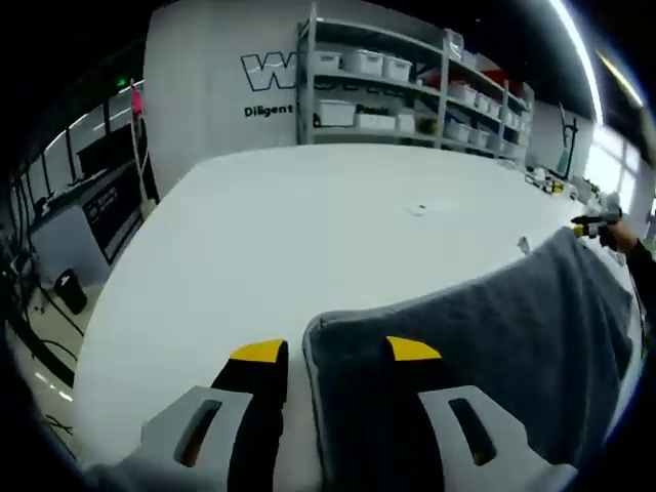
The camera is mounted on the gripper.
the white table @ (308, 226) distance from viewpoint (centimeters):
27.1
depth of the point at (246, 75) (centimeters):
163.3
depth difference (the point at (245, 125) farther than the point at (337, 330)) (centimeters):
181.9
